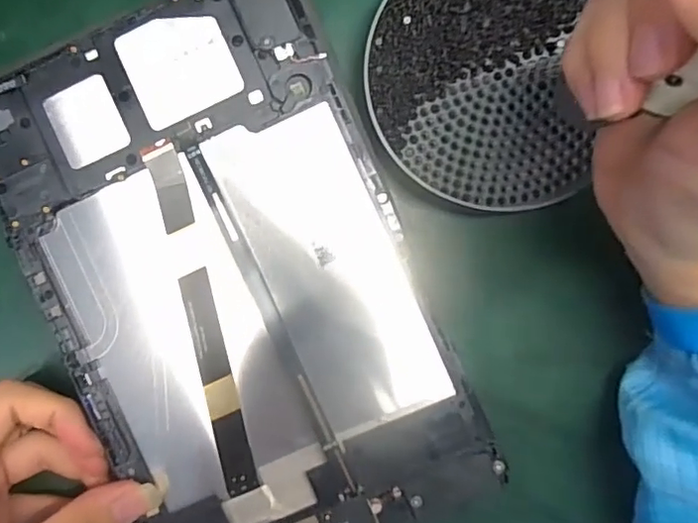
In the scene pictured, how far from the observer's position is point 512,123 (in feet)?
0.89

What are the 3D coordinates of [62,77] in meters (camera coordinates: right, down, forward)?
(-0.121, -0.078, 0.224)

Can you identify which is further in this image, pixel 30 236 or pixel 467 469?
pixel 467 469

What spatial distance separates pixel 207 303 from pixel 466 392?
0.372 feet

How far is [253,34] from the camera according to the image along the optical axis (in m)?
0.23

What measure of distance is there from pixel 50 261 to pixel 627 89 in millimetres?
214

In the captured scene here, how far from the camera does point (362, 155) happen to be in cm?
24.4

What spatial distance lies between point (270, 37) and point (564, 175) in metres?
0.14

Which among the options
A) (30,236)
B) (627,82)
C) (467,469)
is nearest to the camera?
(627,82)

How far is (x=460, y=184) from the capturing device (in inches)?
10.53

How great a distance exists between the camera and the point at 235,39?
23.4 cm

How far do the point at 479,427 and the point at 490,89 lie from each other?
5.68 inches

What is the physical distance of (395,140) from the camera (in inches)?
10.28

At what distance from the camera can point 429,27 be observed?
261 mm

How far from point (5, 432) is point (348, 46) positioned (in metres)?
0.22

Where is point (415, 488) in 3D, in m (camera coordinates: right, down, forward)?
(0.026, 0.096, 0.245)

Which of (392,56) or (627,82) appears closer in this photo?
(627,82)

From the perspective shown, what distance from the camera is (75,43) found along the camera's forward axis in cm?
22.6

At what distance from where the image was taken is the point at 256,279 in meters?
0.23

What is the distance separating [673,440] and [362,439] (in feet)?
0.39

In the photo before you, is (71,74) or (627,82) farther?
(71,74)

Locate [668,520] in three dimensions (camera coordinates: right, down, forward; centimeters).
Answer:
(12.2, 10.4, 25.4)

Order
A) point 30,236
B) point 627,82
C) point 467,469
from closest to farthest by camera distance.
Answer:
point 627,82 → point 30,236 → point 467,469
